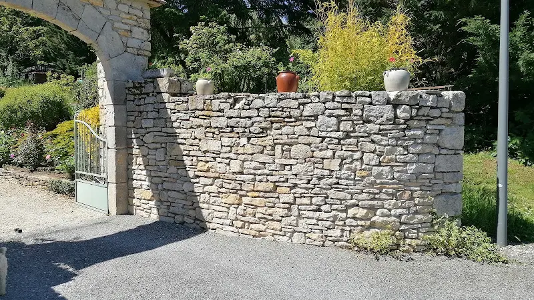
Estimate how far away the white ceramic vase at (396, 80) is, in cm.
491.8
